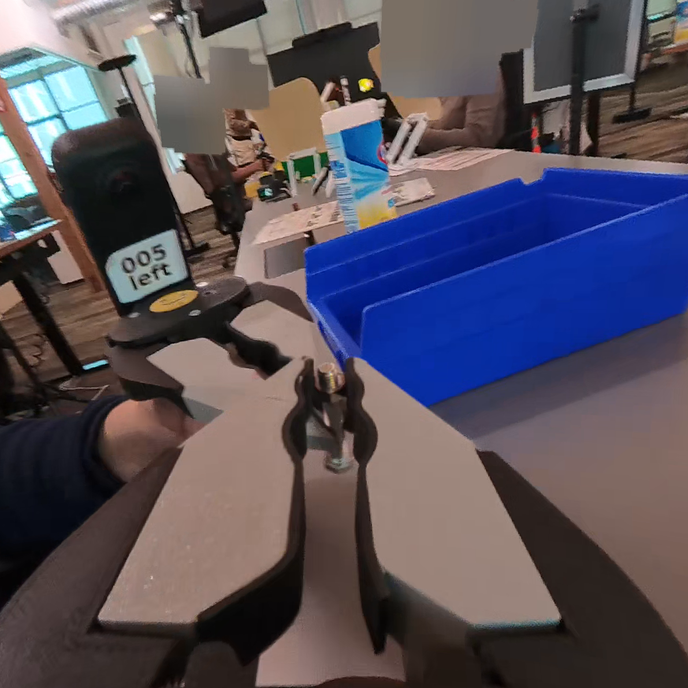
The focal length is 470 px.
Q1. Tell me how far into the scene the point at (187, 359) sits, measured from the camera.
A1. 7.6 in

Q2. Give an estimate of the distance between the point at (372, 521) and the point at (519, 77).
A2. 91.7 in

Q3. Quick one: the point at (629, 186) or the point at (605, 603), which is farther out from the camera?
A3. the point at (629, 186)

